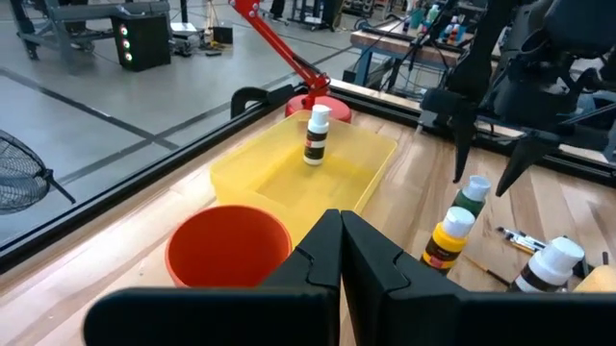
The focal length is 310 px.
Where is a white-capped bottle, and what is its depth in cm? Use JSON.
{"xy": [320, 118], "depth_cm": 49.0}
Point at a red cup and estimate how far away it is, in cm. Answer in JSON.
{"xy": [229, 244], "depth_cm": 26.7}
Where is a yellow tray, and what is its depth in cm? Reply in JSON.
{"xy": [264, 178], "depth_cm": 49.3}
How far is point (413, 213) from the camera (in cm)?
46.9
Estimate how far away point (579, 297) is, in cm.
3.5
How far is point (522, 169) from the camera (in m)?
0.351
